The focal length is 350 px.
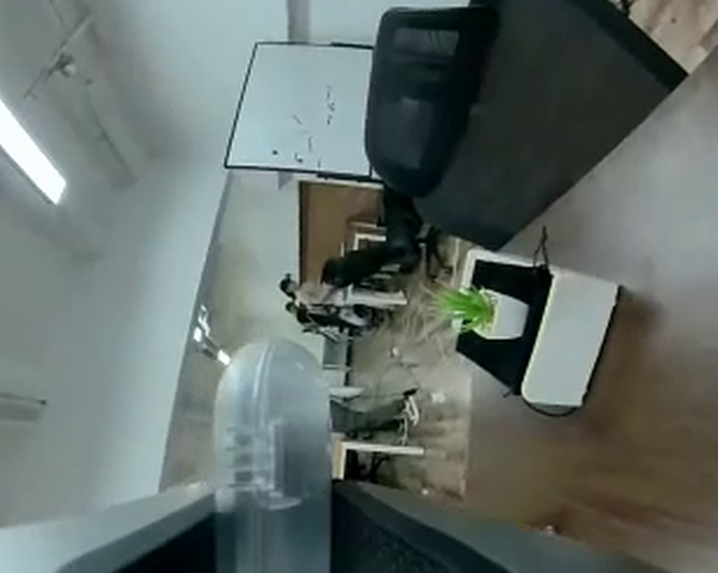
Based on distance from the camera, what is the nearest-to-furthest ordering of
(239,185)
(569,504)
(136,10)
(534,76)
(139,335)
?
(569,504), (534,76), (136,10), (139,335), (239,185)

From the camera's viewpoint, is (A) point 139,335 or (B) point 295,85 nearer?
(B) point 295,85

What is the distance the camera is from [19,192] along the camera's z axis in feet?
6.19

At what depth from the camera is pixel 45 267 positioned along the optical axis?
7.655ft

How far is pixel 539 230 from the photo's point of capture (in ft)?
1.72

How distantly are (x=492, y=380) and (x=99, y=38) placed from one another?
11.499ft

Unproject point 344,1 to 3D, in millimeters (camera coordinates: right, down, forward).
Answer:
(-32, -2027, 2174)

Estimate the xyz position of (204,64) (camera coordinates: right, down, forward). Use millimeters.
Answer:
(-1203, -1869, 2502)

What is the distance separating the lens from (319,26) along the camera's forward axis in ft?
7.72

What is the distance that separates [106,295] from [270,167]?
6.849 feet

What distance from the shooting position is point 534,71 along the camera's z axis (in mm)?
441

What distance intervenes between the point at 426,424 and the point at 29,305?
350.9 centimetres

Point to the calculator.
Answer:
[263, 525]

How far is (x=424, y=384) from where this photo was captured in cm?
309.8

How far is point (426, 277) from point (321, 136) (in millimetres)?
1836

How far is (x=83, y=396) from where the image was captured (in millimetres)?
2364

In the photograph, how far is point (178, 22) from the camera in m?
2.13

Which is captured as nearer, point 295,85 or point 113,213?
point 295,85
